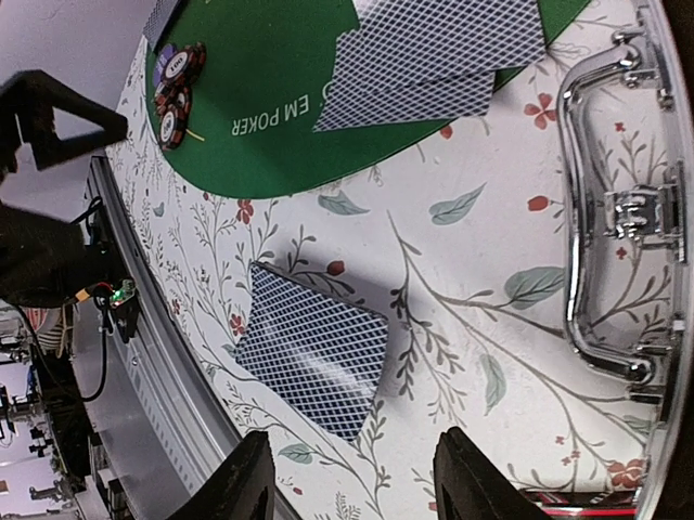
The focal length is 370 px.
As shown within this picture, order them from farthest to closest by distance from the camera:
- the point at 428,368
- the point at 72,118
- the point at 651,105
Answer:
1. the point at 72,118
2. the point at 428,368
3. the point at 651,105

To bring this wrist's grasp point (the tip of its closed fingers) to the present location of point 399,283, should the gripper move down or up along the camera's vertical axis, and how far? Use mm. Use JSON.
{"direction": "up", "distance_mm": 41}

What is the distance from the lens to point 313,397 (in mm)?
163

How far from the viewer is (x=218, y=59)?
0.803 ft

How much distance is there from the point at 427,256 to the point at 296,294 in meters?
0.062

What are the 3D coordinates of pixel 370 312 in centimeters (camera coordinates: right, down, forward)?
(0.9, 2.2, 14.8)

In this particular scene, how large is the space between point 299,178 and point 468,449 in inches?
6.14

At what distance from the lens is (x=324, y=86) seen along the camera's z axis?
181 millimetres

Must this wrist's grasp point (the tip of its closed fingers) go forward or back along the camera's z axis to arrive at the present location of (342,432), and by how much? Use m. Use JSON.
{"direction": "forward", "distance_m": 0.060}

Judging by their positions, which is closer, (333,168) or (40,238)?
(40,238)

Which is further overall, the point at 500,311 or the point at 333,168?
the point at 333,168

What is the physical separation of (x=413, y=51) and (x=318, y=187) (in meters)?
0.084

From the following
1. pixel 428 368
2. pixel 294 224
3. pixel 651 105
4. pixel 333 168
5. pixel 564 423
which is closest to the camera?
pixel 651 105

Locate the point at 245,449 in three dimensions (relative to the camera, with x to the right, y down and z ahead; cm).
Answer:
(-2.5, 4.7, 8.0)

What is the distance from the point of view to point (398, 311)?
0.536 feet

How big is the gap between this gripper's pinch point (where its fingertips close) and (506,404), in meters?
0.075

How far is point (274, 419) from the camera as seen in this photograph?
8.65 inches

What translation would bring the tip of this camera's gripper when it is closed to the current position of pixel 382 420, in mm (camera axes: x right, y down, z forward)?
(15, 28, 77)

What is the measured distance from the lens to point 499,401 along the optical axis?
13.5 cm

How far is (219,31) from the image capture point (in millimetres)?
245

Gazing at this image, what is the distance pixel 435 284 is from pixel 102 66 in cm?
54.0

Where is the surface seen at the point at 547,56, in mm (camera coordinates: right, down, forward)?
(78, -79, 116)

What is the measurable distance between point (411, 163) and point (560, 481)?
0.152m

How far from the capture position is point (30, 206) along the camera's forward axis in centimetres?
45.4

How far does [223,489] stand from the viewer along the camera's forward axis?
0.063 meters

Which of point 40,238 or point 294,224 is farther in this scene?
point 294,224

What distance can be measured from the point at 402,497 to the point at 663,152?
0.638 ft
